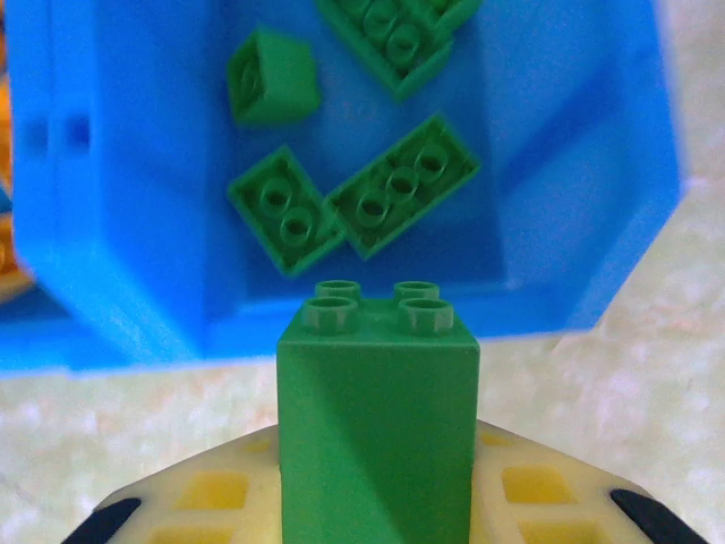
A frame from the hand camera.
If the arm was aimed at the long green lego near (391, 36) but stopped at the green brick near (275, 197), on which side of its target did it miss, left or right? left
If the photo is rotated 90 degrees clockwise, which ends up farther right: the green brick near (275, 197) or the long green lego near (391, 36)? the long green lego
If the long green lego near (391, 36) were exchanged with the green brick near (275, 197), would the long green lego near (391, 36) have to travel leftward in the camera's view? yes
